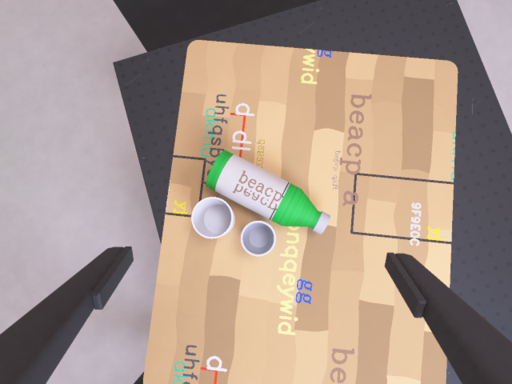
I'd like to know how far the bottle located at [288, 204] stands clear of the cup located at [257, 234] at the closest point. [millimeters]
7

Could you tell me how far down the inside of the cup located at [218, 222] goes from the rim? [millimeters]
63

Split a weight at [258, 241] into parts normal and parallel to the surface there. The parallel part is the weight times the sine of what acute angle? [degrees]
0

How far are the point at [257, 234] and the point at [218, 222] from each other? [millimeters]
61

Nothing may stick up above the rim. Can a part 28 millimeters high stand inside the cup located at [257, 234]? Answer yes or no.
yes

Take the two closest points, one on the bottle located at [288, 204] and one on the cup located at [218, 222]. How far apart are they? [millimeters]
8

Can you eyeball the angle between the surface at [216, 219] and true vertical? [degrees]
90

